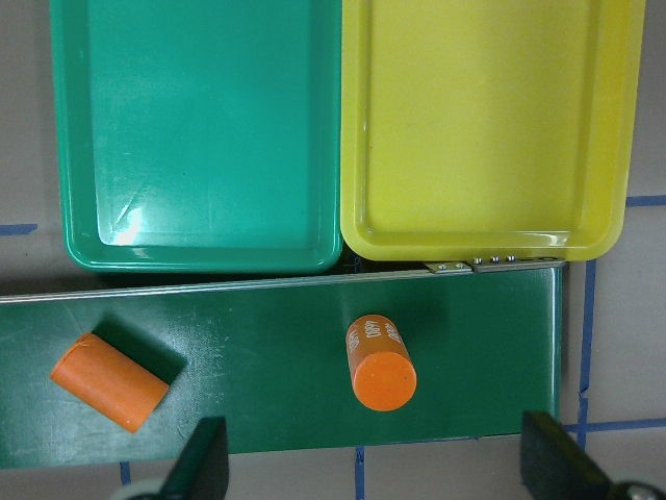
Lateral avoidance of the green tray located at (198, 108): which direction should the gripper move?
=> right
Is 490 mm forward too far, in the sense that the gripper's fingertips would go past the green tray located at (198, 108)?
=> yes
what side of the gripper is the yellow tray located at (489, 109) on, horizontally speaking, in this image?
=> right
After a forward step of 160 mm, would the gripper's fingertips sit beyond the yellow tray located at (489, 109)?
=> no
